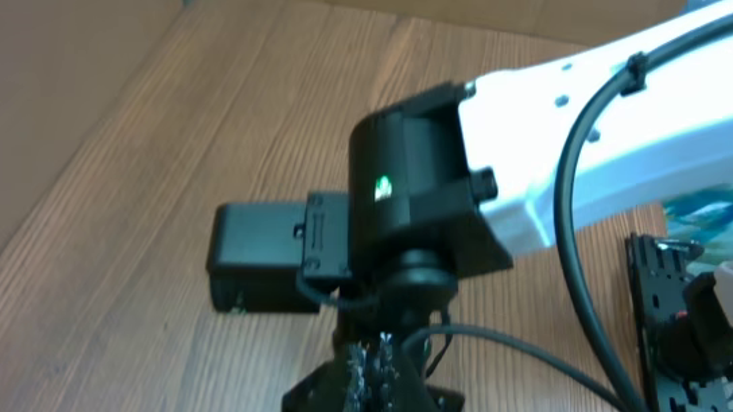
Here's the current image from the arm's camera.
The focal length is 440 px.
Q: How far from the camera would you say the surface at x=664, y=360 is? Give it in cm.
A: ~42.9 cm
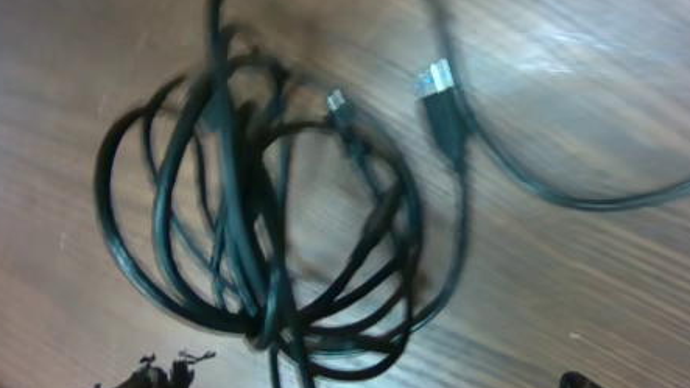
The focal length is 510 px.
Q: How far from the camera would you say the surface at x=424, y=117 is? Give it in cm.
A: ~22.4 cm
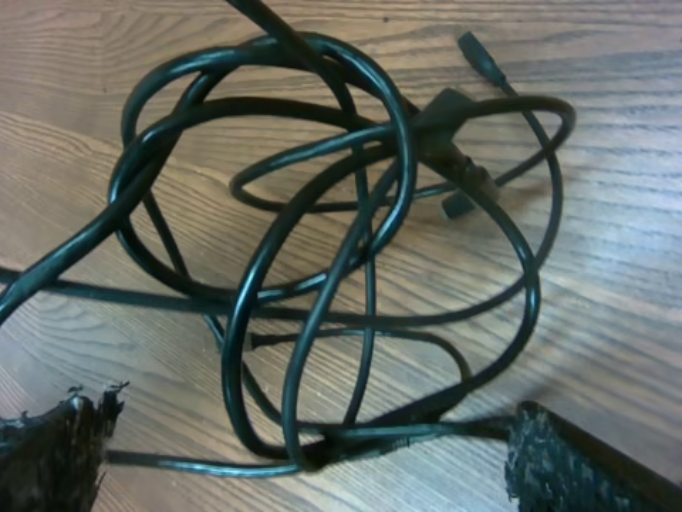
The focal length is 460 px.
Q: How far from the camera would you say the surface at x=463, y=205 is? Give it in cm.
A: ~25.5 cm
